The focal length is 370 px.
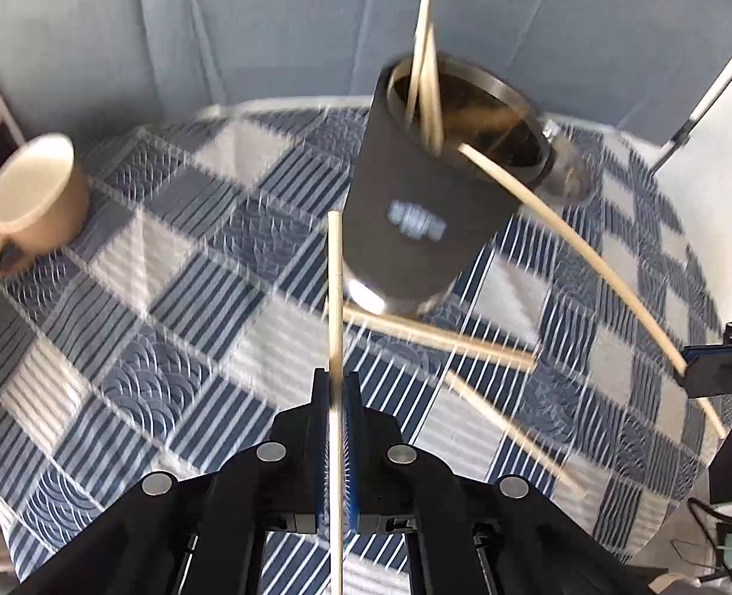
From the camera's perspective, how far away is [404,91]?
0.18 meters

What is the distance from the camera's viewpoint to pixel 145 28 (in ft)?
0.70

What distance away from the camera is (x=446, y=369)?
0.940 ft

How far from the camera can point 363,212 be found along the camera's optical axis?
0.736ft

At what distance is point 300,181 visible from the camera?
1.070 ft

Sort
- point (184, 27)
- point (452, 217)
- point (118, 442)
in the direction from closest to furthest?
point (452, 217) → point (118, 442) → point (184, 27)

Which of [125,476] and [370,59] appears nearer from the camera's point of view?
[125,476]

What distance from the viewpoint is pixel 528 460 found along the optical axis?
270 mm

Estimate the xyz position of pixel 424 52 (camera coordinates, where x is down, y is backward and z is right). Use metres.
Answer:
(-0.136, -0.169, 0.036)

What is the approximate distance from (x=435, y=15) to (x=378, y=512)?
0.40m

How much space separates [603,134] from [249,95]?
1.973 ft

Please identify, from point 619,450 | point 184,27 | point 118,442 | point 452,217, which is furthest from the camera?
point 619,450

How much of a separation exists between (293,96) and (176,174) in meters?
0.15

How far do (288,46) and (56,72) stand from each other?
9.36 inches

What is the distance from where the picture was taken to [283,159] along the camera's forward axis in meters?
0.33

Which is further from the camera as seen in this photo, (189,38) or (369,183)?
(189,38)

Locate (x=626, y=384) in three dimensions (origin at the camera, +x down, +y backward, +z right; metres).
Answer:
(0.097, -0.324, 0.294)

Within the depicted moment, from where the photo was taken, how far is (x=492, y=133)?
8.46 inches

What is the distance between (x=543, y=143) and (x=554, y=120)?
0.41 m

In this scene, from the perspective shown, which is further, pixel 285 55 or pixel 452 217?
pixel 285 55

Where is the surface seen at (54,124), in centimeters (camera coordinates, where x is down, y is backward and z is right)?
(-18.8, -25.0, -33.0)

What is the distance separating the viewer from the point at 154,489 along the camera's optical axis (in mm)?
60

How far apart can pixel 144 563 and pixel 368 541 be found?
0.740ft
